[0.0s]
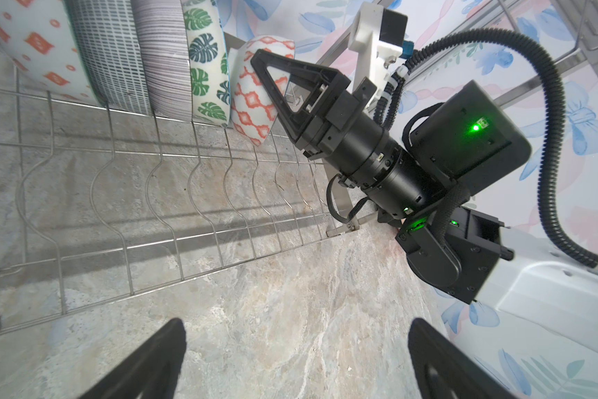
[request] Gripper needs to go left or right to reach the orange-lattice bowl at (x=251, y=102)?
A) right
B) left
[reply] B
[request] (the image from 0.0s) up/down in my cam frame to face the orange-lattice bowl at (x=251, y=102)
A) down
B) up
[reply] B
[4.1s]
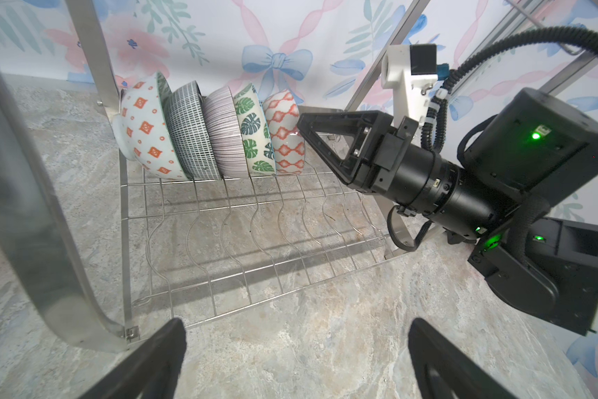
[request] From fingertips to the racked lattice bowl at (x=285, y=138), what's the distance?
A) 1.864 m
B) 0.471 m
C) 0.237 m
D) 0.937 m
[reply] C
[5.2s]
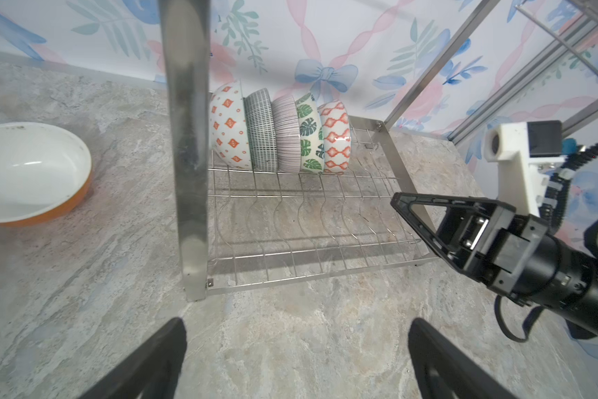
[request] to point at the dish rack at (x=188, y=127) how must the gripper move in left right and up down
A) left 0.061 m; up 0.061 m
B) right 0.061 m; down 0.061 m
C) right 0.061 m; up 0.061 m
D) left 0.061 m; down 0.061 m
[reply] A
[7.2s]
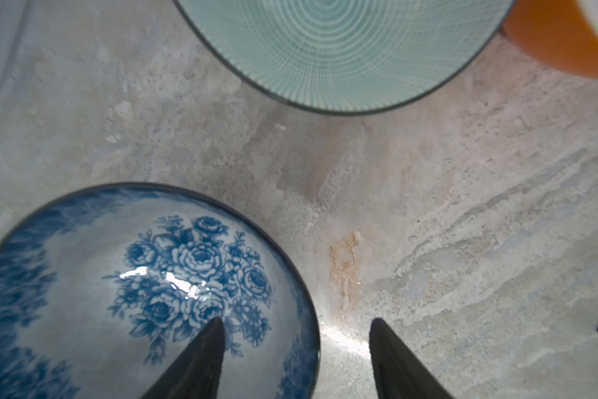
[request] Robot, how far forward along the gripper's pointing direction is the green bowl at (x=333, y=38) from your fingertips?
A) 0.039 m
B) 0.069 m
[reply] B
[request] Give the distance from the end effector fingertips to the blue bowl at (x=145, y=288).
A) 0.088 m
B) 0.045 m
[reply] A
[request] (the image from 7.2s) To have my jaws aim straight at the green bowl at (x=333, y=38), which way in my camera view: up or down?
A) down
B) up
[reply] B
